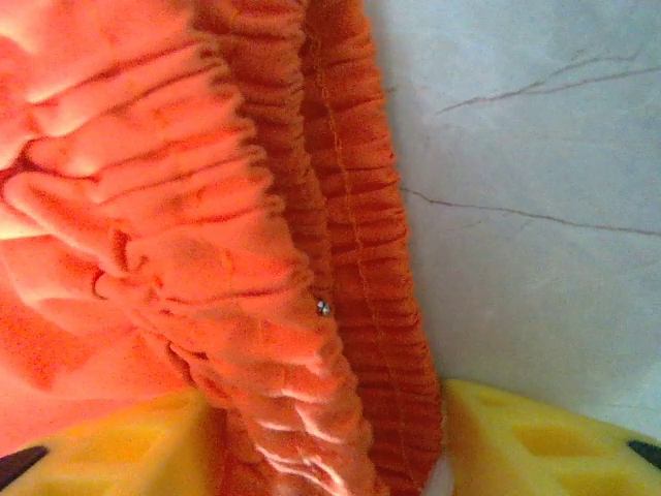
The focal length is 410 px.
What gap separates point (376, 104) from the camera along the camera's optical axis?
6.6 centimetres

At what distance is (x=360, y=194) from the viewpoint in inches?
2.76

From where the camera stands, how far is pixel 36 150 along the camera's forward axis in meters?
0.058

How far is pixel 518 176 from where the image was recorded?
6.5 cm

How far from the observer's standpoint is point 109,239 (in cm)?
6.1

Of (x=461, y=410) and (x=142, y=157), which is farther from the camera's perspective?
(x=461, y=410)

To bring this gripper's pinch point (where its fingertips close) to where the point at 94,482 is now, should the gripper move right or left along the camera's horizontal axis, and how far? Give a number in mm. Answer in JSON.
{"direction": "left", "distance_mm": 35}

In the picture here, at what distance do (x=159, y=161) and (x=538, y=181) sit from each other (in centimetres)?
5.7

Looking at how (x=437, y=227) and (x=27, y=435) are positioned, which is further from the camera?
(x=27, y=435)

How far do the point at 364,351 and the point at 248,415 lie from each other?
25 millimetres

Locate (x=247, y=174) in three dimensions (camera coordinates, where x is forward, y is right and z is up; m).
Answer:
(0.056, -0.011, 0.010)

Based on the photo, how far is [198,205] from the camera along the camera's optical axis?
57 millimetres

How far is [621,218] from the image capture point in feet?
0.200

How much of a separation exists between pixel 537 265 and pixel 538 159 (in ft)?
0.060

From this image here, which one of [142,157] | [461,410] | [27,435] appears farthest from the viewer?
[27,435]

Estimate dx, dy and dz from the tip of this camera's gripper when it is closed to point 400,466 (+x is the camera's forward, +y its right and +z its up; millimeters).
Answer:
(-8, 14, -10)

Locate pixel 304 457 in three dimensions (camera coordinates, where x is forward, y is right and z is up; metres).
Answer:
(0.072, -0.004, -0.037)

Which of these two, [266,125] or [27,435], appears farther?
[27,435]

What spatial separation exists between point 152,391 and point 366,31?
3.08 inches

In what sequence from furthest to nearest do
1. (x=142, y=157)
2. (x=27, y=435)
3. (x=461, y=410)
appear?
(x=27, y=435), (x=461, y=410), (x=142, y=157)

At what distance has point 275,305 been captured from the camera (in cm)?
6.0

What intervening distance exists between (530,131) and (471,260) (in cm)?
2.4

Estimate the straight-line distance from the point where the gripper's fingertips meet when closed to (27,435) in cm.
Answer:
8.5

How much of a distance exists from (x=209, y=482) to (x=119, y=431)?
2.1 cm

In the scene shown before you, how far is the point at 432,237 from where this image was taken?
0.076 meters

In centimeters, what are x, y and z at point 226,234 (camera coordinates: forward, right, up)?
(5.7, -1.4, 0.2)
